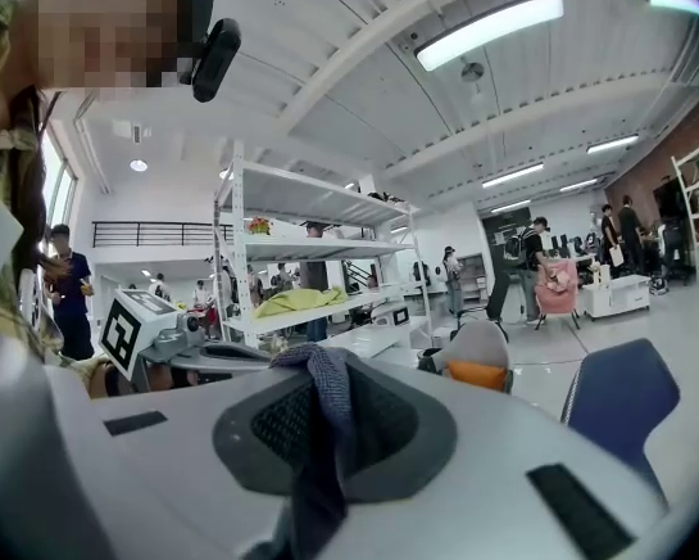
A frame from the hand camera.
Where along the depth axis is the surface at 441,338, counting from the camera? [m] The camera is 2.013 m from the surface at 441,338.
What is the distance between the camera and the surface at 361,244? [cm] Depth: 146.9 cm.
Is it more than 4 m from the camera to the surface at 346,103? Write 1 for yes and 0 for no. 0
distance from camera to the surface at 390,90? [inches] Approximately 56.2 in.
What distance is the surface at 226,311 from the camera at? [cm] 124.1 cm from the camera.
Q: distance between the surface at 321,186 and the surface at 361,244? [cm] Somewhere around 52.2 cm.
